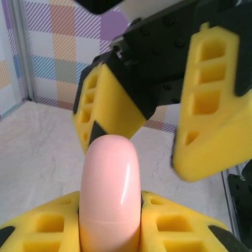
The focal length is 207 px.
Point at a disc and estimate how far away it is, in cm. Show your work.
Location: (109, 189)
Endpoints: (80, 193), (141, 193)
Apparent size = 141 − 80 = 61 px
True size ≈ 1.9 cm
Depth = focal length × true size / apparent size = 207 × 1.9 / 61 = 6.4 cm
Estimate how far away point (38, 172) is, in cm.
52.8
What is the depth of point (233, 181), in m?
0.535
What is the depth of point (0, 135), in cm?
63.9
